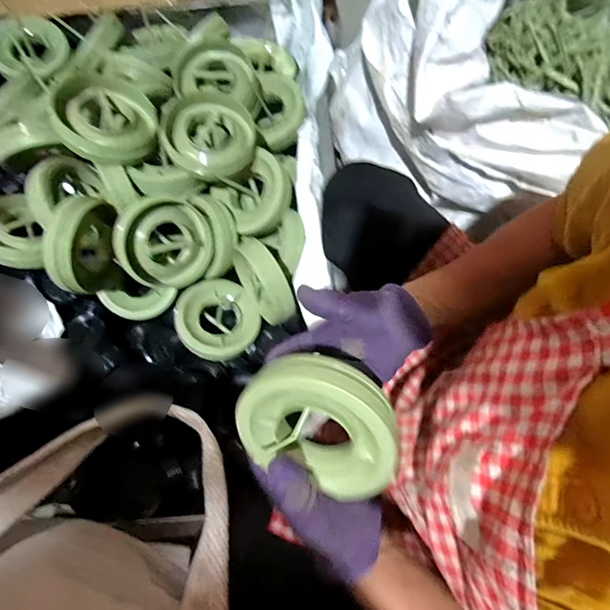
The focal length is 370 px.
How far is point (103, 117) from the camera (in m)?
0.518
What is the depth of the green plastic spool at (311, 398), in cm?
31.5
